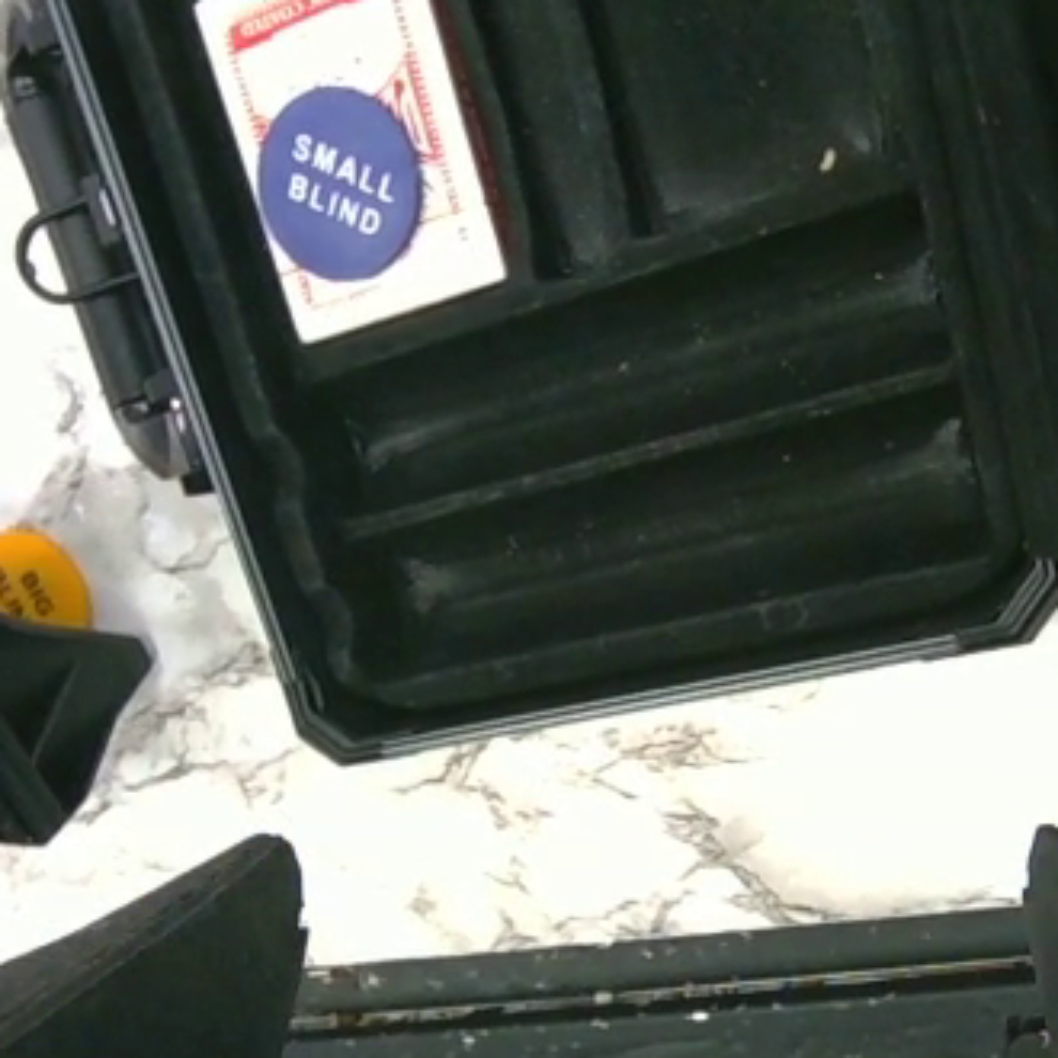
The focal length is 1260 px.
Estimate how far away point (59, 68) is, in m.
0.357
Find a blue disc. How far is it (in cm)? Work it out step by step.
Location: (341, 190)
Endpoints: (341, 88), (341, 280)
Span in the image = 280 − 88 = 192 px
Real span ≈ 4.8 cm
Depth = focal length × real span / span in the image = 1260 × 4.8 / 192 = 31.5 cm
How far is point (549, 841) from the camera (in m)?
0.404
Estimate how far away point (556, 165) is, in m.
0.330
